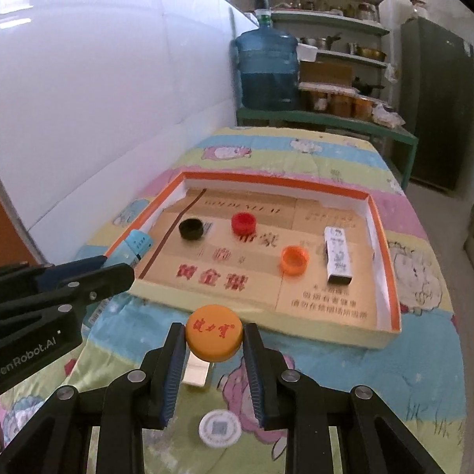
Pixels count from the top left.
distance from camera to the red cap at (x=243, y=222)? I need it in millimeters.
roughly 290 mm
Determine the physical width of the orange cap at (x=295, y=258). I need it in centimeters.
roughly 2.9 cm
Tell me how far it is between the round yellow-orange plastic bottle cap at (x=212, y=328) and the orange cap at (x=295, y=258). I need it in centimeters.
roughly 15.8 cm
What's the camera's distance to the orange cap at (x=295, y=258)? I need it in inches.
roughly 9.6 in
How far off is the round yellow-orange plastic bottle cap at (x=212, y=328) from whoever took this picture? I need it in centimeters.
roughly 11.8 cm
